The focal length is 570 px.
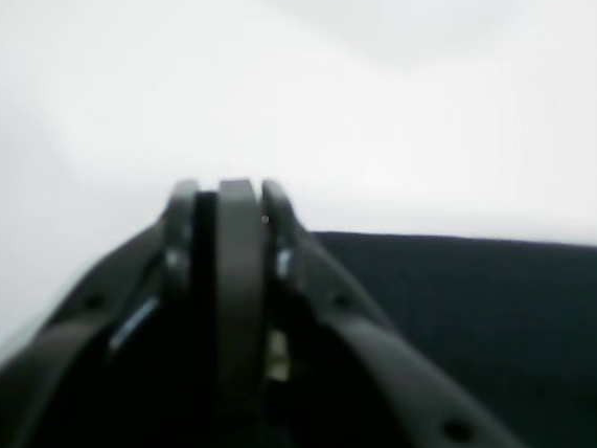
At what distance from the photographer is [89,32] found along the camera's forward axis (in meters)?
0.179

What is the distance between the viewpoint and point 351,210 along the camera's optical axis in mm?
183

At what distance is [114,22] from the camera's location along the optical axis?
181 mm

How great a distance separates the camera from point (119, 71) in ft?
0.585

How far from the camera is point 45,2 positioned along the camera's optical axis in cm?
17.8

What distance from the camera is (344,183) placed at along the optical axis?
0.605ft

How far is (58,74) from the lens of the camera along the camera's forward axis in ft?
0.572

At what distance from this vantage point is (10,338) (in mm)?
158

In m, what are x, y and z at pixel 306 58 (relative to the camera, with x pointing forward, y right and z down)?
(0.190, 0.002, -0.055)

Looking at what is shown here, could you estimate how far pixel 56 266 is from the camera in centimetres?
16.4

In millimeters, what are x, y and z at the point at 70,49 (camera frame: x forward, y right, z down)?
(177, -74, -57)

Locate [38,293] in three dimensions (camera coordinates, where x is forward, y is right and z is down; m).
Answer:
(0.161, -0.078, 0.021)
